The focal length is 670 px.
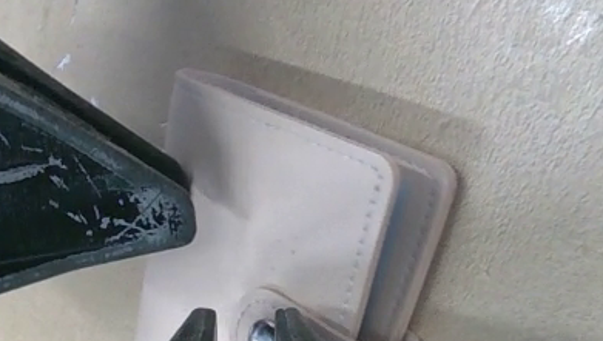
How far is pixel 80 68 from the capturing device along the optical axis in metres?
0.224

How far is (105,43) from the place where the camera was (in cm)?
21.4

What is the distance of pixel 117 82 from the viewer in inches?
8.36

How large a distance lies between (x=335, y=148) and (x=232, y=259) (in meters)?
0.042

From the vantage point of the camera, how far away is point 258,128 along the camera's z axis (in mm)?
158

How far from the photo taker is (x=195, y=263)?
0.176 metres

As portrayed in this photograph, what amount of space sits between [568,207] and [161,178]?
0.083 metres

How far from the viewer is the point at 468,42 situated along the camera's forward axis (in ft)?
0.464

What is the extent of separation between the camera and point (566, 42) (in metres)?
0.130

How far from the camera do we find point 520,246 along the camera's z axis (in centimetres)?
13.8

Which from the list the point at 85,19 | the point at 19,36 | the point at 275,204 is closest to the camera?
the point at 275,204

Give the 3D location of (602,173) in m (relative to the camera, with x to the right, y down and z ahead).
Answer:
(0.055, 0.001, 0.128)

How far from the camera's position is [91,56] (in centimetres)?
21.9

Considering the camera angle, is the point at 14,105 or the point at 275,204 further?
the point at 275,204

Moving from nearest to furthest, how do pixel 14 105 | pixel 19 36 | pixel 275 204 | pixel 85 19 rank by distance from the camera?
pixel 14 105 → pixel 275 204 → pixel 85 19 → pixel 19 36

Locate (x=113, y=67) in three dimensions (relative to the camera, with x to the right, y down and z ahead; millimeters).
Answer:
(-60, -32, 213)

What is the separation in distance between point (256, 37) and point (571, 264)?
3.65 inches

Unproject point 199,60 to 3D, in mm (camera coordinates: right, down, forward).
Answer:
(-29, -30, 189)

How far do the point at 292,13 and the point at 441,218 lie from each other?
62 millimetres

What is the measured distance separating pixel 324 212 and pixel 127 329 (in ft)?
0.369

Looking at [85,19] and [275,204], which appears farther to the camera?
[85,19]

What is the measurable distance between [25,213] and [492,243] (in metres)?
0.098

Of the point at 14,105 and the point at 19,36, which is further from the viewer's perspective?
the point at 19,36
